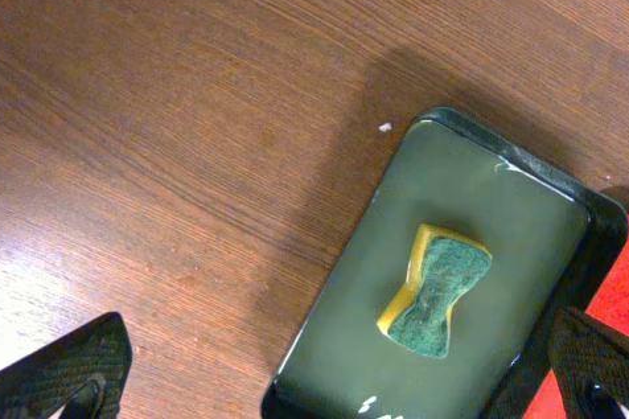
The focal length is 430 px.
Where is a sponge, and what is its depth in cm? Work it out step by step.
Pixel: (449, 259)
Edges: (408, 349), (460, 235)
Size in the image = sqrt((460 - 408)^2 + (349 - 235)^2) = 125 px
Physical size: about 9.7 cm
Distance = focal length * physical size / size in the image = 430 * 9.7 / 125 = 33.4 cm
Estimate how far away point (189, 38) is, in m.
0.321
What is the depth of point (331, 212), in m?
0.342
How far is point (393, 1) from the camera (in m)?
0.329
